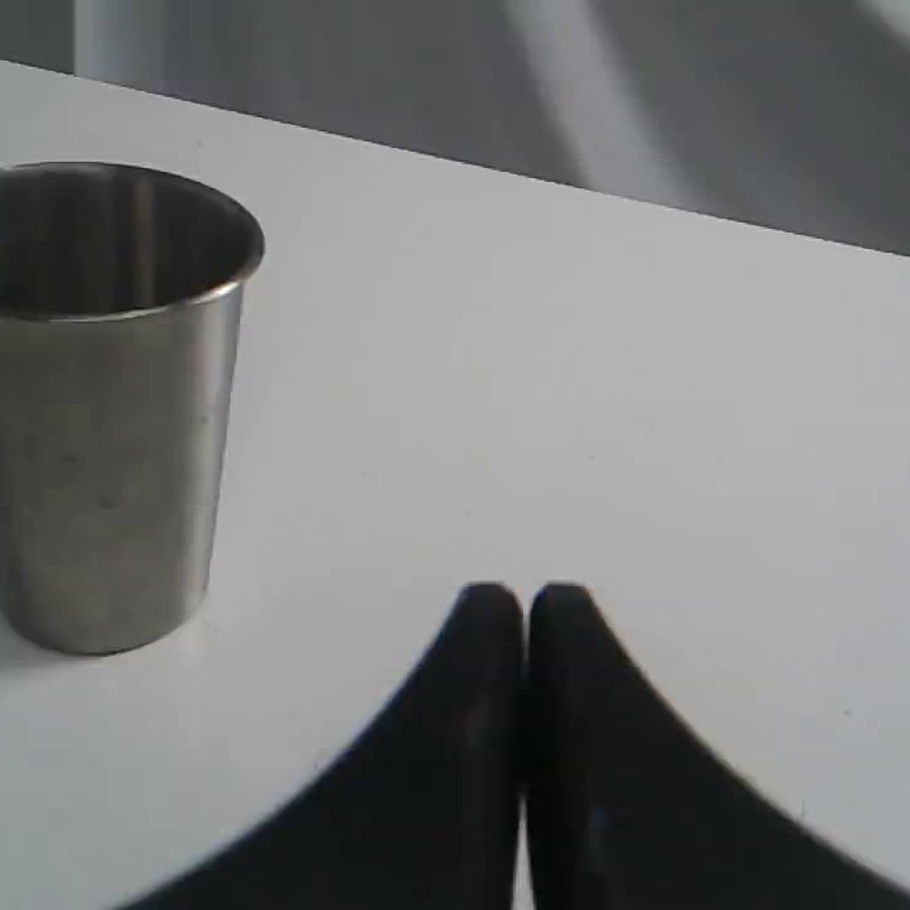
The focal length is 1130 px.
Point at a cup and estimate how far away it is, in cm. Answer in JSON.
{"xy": [77, 263], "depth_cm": 32.7}
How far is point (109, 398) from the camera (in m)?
0.276
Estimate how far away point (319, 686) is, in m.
0.338
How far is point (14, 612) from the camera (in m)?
0.329
